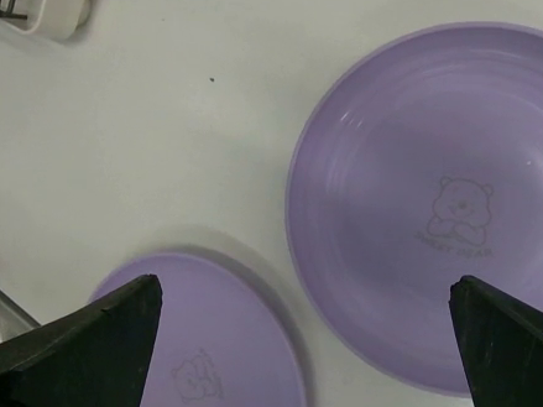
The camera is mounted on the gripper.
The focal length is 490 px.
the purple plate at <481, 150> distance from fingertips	0.166m.
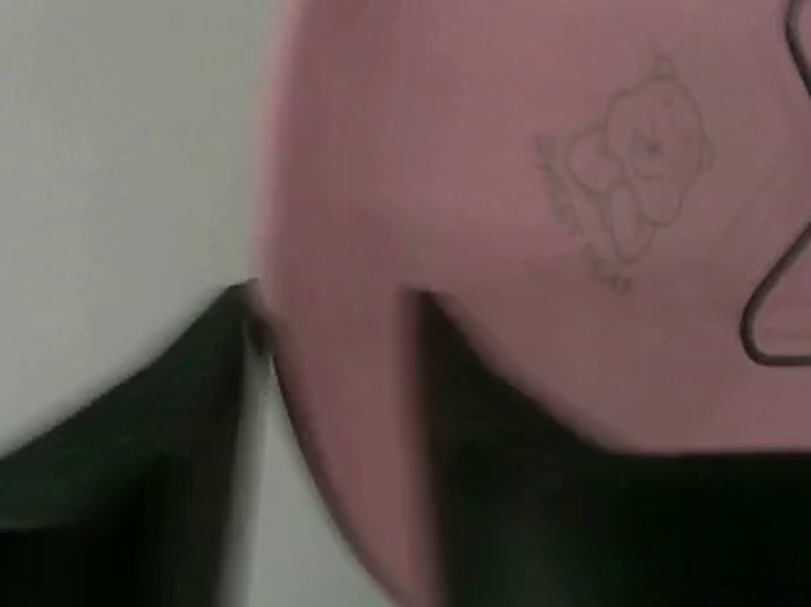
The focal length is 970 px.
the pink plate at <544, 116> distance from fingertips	0.055m.
